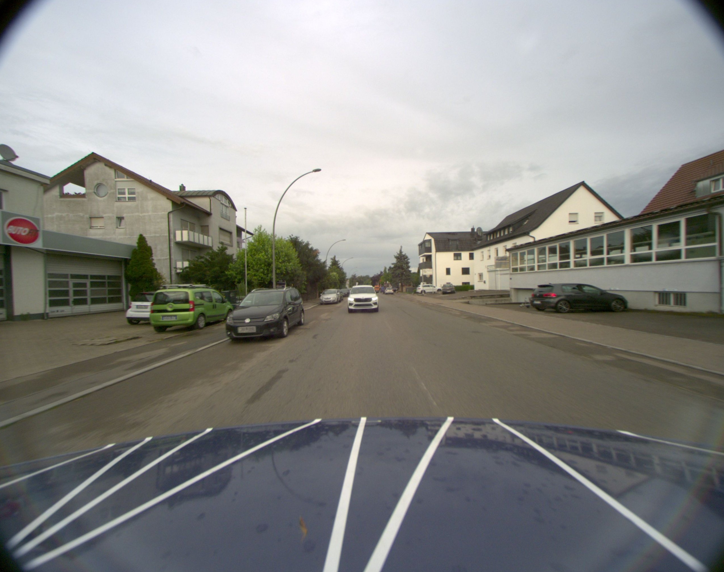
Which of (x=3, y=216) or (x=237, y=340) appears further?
(x=3, y=216)

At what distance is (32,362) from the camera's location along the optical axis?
21.5ft

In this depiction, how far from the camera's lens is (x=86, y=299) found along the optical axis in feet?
59.5

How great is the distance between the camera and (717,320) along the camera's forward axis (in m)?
9.23

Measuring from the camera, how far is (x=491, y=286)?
37488 mm

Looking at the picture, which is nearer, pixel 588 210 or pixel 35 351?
pixel 35 351

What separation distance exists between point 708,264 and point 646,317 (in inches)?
109

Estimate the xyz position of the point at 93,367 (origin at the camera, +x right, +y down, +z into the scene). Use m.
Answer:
(-6.18, 1.89, 5.97)

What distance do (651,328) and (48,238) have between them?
26.0m

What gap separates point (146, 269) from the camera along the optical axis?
17356 mm

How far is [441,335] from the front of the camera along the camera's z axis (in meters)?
8.76

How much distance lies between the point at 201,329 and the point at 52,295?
10.6 metres

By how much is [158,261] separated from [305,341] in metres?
22.1

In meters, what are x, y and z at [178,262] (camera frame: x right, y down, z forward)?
(-16.51, -2.10, 23.32)

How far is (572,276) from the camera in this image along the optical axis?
1653 centimetres

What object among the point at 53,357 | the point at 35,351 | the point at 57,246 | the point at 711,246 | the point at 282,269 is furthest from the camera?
the point at 282,269

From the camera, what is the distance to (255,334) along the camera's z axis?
7.45 meters

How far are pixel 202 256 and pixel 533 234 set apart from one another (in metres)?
35.6

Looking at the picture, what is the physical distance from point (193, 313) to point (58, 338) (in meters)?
4.66

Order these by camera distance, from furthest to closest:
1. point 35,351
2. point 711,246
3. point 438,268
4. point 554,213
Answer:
point 438,268 → point 554,213 → point 711,246 → point 35,351

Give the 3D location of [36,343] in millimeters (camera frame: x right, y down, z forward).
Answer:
(-10836, 1904, 8639)

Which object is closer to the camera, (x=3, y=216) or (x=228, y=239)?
(x=3, y=216)

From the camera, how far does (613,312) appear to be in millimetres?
12341
